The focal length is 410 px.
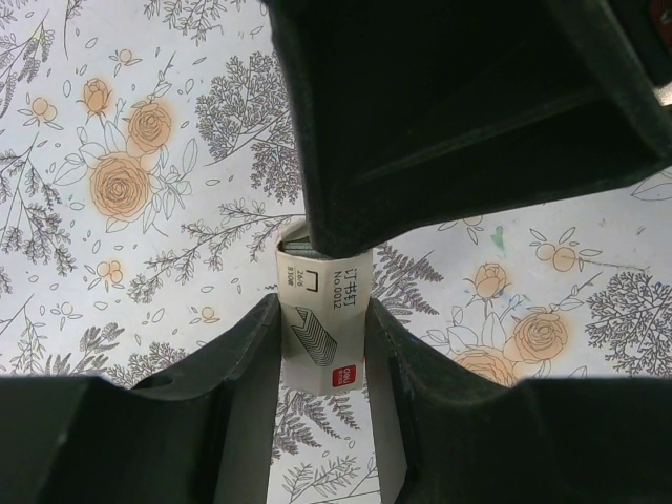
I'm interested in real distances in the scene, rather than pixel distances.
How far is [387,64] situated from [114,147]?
0.753ft

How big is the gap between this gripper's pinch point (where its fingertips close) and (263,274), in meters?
0.095

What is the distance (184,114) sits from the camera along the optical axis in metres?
0.237

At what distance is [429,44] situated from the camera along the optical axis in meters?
0.061

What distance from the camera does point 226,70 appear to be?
0.232 meters

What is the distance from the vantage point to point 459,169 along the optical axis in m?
0.086

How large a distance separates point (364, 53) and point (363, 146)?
0.064 ft

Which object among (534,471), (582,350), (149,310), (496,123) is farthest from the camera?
(149,310)

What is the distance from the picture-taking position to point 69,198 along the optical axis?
0.251 m

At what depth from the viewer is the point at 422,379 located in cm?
7.5

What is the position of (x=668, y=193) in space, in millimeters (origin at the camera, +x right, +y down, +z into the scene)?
(171, -31, 204)

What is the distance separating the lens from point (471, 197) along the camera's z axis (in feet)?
0.292

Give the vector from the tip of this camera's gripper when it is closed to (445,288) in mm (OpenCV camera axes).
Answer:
(65, 0, 74)

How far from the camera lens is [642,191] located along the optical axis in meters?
0.206

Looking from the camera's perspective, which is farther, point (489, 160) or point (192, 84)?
point (192, 84)

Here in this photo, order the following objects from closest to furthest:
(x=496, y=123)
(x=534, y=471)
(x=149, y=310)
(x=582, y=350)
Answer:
(x=534, y=471) → (x=496, y=123) → (x=582, y=350) → (x=149, y=310)

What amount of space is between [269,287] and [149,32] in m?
0.163

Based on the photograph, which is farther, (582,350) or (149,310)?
(149,310)

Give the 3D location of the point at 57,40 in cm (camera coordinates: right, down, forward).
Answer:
(-16.3, -13.0, 24.5)

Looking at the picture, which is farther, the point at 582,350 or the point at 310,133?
the point at 582,350

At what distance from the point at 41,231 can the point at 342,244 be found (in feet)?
0.778

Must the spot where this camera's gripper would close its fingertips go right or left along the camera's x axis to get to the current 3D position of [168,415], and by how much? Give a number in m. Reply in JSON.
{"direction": "left", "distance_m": 0.016}

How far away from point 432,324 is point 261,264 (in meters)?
0.101

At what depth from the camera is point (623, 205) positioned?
208mm

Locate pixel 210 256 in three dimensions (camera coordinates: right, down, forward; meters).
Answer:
(-0.069, 0.001, 0.241)

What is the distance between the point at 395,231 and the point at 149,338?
0.202 metres

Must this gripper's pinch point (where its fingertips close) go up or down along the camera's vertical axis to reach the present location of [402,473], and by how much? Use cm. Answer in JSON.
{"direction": "down", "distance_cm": 2.2}
